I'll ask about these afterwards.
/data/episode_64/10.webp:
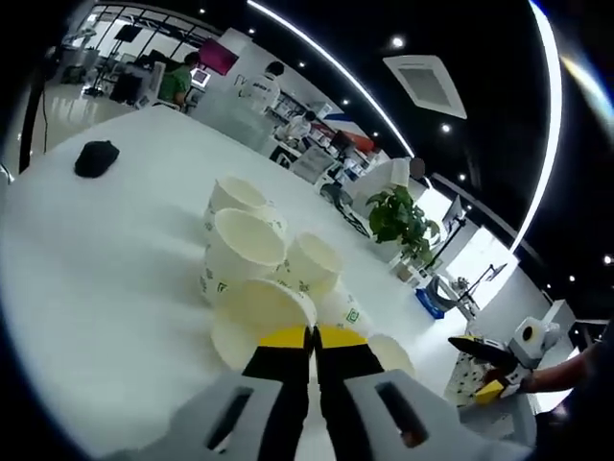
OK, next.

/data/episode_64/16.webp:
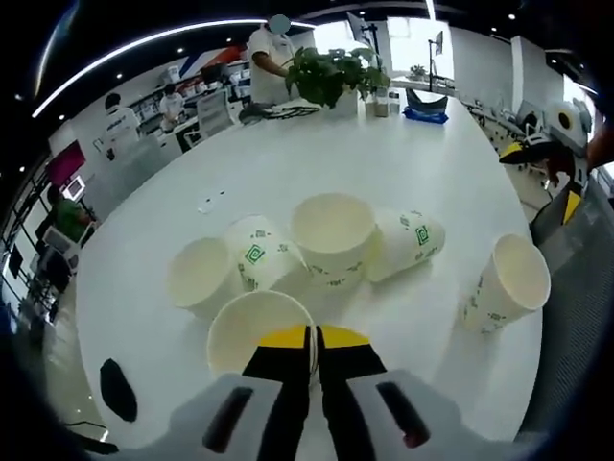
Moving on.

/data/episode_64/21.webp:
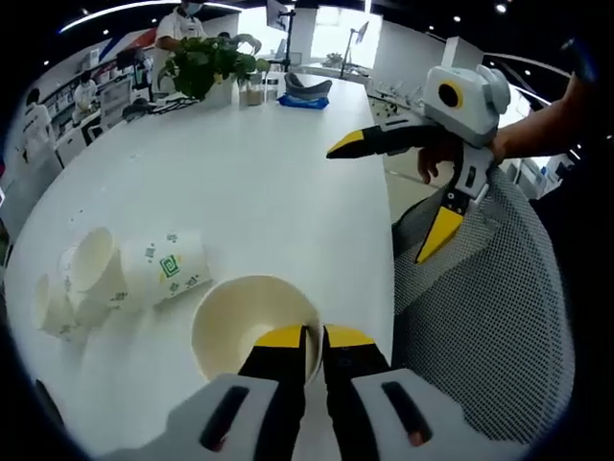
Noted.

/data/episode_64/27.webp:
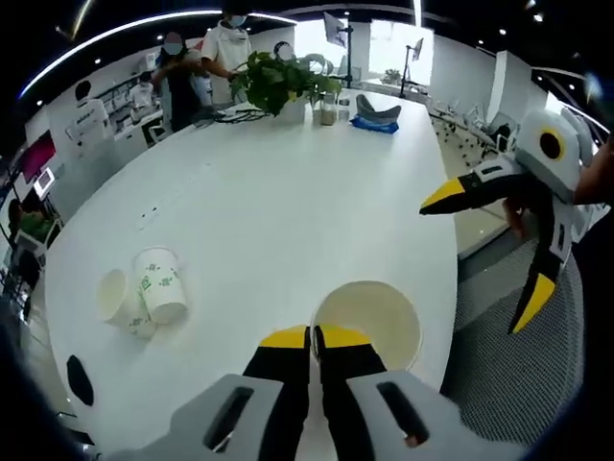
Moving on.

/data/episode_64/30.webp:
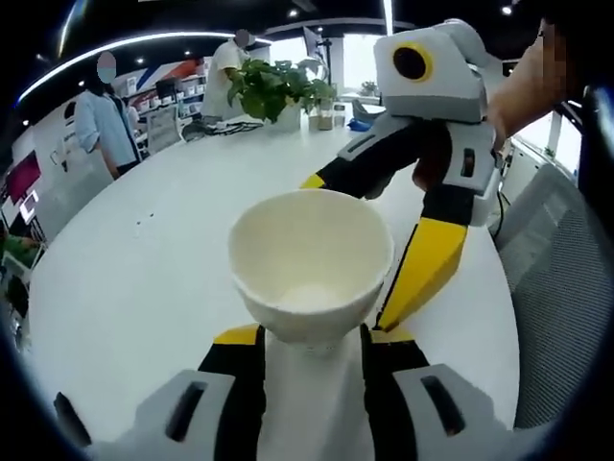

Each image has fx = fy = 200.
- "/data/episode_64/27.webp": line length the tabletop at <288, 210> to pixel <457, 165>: 2.925m.
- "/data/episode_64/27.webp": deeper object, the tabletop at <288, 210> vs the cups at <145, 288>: The tabletop.
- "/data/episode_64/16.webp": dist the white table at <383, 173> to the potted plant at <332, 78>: 0.431m.
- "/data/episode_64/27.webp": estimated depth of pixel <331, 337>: 0.088m.
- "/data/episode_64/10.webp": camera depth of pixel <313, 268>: 0.220m.
